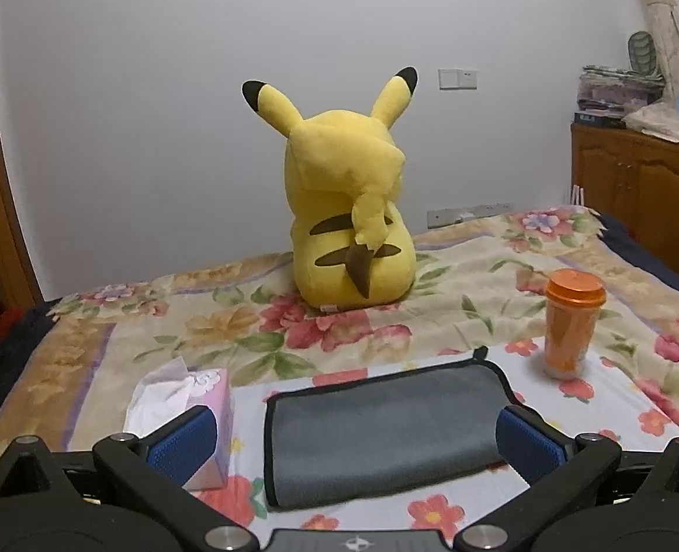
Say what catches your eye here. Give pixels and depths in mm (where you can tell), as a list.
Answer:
- pink tissue box (220,403)
- yellow Pikachu plush (350,220): 753 mm
- orange lidded cup (572,325): 475 mm

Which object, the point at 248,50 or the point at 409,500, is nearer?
the point at 409,500

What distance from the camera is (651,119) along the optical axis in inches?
50.05

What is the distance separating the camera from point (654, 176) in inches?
50.93

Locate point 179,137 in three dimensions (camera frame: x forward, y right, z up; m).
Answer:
(1.562, -0.624, 0.548)

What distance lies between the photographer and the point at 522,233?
3.404ft

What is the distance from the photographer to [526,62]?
5.328ft

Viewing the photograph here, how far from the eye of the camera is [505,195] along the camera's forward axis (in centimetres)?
184.9

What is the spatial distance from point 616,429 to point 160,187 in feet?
5.525

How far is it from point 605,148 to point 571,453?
1.918 metres

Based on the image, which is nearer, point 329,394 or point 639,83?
point 329,394

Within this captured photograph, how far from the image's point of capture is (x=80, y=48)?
1340 mm

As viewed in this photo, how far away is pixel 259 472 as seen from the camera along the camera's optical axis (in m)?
0.427

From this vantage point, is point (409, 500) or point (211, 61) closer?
point (409, 500)

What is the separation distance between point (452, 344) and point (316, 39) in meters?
1.360

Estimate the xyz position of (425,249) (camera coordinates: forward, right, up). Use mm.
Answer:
(1013, 202, 62)

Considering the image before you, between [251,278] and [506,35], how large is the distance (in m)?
1.517

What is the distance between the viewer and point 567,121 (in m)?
1.744
